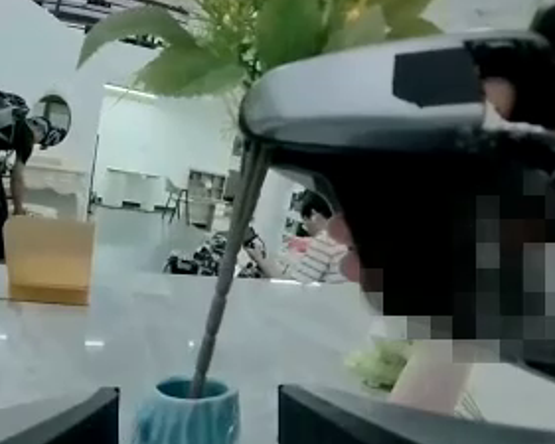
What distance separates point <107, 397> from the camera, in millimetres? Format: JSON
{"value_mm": 54}
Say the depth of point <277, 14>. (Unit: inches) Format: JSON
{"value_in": 4.5}
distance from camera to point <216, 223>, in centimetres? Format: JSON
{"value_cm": 546.1}
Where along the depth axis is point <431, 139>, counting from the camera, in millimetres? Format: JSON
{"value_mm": 104}
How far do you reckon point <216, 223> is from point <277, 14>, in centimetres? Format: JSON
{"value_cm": 546.5}
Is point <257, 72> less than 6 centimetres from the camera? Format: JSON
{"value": false}
